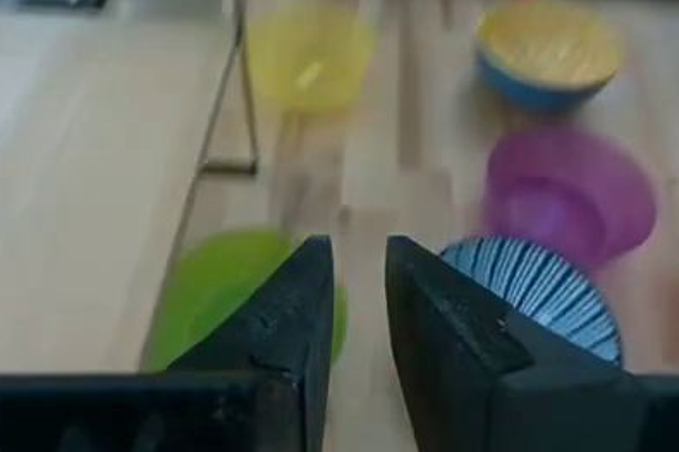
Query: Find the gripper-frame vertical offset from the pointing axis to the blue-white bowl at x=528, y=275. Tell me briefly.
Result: It's 13.4 cm down.
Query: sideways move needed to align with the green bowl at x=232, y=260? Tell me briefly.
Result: Best guess: 6.3 cm left.
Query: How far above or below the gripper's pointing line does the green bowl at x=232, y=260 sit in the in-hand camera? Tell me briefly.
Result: Target offset 13.9 cm down.
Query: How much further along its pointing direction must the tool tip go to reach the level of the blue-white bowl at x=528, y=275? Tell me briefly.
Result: Close to 21.2 cm.
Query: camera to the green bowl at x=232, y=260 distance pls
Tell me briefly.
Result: Its depth is about 38.2 cm.
